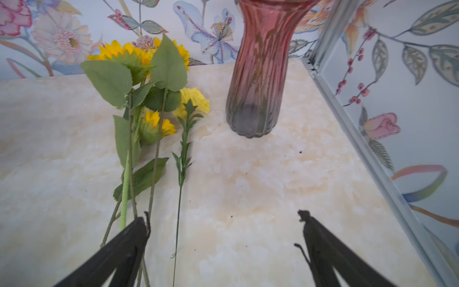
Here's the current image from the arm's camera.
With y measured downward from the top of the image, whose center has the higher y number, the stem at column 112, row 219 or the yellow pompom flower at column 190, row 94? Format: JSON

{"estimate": "the stem"}

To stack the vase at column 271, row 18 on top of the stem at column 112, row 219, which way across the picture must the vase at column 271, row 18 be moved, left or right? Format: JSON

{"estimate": "left"}

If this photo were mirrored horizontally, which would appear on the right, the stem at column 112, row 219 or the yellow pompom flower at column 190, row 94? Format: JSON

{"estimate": "the stem"}

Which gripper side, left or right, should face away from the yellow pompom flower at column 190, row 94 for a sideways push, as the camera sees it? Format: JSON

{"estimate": "right"}

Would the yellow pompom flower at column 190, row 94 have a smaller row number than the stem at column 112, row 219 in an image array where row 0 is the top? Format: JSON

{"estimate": "yes"}

